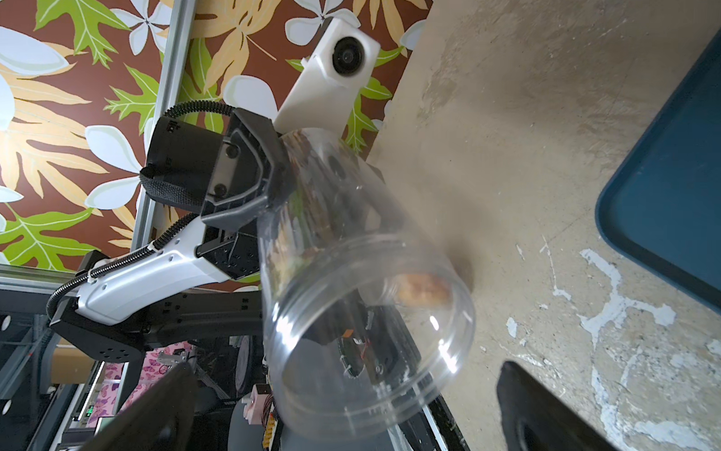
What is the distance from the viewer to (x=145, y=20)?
0.469 metres

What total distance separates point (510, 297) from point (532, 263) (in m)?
0.040

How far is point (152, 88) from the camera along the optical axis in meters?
0.517

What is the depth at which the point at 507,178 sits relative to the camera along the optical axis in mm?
361

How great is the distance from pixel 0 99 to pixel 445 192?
72.6cm

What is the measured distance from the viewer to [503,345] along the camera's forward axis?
0.330 metres

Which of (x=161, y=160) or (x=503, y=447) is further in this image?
(x=503, y=447)

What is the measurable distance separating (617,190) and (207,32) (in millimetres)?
616

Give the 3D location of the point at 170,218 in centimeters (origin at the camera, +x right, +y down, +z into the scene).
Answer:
(-40.7, -1.4, 62.8)

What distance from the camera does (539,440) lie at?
0.270 feet

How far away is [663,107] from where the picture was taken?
0.237 m

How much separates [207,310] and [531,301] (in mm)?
403

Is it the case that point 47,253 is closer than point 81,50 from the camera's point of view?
No

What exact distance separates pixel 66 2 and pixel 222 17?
227 mm

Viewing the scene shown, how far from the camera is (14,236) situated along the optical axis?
1.830ft

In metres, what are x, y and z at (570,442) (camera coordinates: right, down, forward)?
(0.045, 0.043, 0.071)

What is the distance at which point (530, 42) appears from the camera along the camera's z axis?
36.4 centimetres

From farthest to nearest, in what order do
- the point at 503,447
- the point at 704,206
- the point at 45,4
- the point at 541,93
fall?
the point at 45,4, the point at 541,93, the point at 503,447, the point at 704,206

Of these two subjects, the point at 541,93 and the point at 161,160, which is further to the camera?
the point at 541,93

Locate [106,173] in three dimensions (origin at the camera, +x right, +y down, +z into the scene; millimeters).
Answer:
(-493, -94, 558)

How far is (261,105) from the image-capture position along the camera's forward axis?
1.956 ft

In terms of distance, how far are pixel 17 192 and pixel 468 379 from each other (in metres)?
0.803

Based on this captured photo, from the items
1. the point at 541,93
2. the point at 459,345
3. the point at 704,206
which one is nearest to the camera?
the point at 459,345
